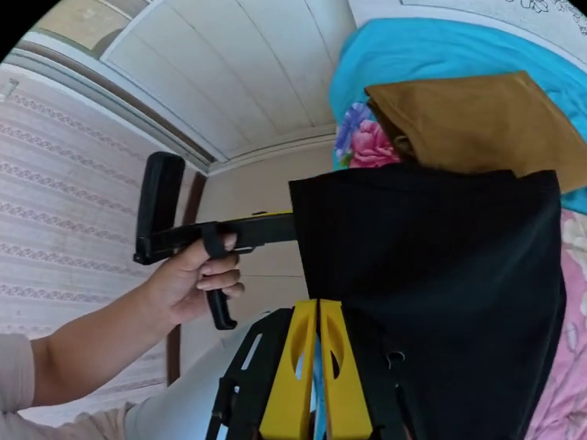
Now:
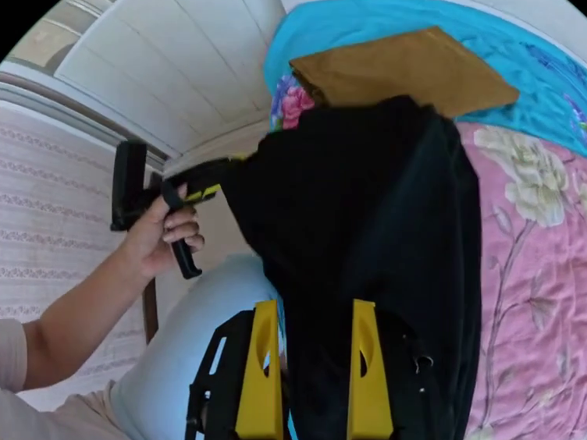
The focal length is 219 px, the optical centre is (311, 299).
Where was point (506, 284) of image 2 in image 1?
[555, 402]
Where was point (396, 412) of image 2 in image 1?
on the gripper
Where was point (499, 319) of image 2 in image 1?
[538, 434]
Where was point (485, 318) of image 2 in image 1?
[528, 433]
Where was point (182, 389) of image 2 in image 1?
out of view
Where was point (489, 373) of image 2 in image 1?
out of view
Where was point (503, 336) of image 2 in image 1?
out of view
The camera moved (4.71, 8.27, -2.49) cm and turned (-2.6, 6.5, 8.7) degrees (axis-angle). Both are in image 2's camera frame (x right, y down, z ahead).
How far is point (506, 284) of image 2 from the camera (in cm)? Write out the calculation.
In image 1: (555, 402)
Lens distortion: too large to triangulate
Depth: about 18.6 cm
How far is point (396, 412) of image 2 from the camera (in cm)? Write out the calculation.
In image 1: it moves with the camera, so can't triangulate
Depth: about 6.2 cm
